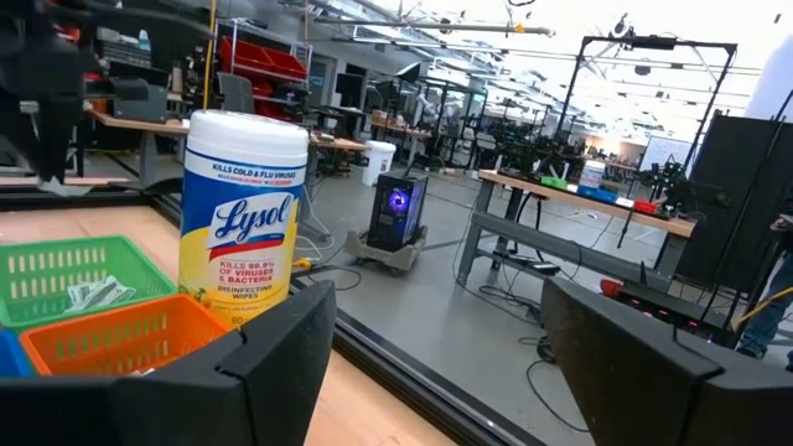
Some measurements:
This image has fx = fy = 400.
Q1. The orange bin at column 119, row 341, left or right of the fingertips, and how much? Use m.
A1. From here, 0.230 m left.

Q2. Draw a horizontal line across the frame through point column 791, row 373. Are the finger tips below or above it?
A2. The finger tips appear above point column 791, row 373 in the frame.

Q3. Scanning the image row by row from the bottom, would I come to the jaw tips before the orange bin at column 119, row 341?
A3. No.

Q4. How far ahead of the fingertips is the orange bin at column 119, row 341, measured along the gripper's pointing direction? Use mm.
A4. About 164 mm, forward only.

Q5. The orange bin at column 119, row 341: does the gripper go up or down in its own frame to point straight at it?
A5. Move the gripper down.

